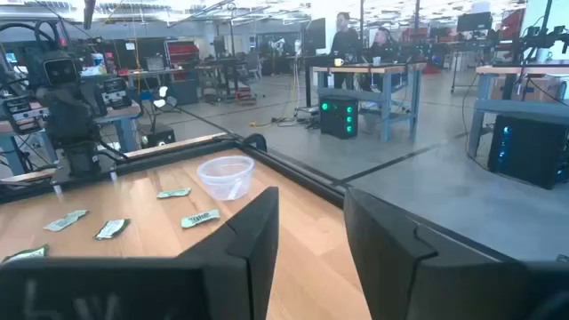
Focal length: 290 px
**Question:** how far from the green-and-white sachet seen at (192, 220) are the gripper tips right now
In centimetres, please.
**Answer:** 39.8 centimeters.

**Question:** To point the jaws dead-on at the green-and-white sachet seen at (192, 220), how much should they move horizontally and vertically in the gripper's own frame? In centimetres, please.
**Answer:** Left by 15.9 centimeters, down by 20.3 centimeters.

